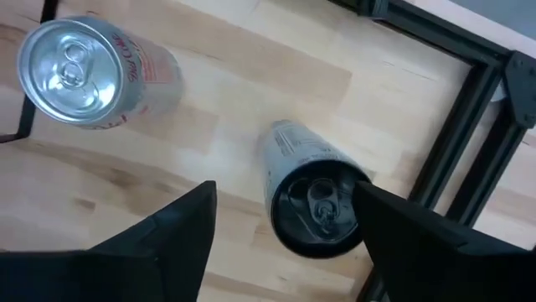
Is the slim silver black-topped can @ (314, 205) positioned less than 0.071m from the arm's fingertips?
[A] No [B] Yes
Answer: B
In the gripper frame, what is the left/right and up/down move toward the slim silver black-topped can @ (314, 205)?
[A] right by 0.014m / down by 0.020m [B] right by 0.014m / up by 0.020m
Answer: A
